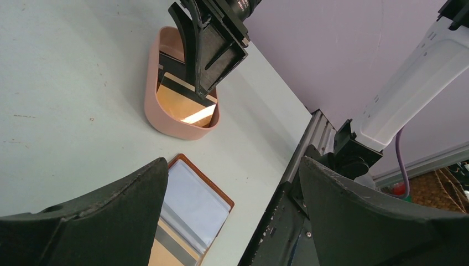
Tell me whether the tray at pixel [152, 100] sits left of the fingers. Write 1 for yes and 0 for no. 1
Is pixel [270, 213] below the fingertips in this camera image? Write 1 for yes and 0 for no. 1
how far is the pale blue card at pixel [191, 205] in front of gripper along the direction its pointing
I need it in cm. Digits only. 3.4
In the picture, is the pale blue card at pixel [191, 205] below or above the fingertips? below
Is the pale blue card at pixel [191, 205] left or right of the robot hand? left
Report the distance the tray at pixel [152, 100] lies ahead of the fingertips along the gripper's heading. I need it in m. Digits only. 0.139
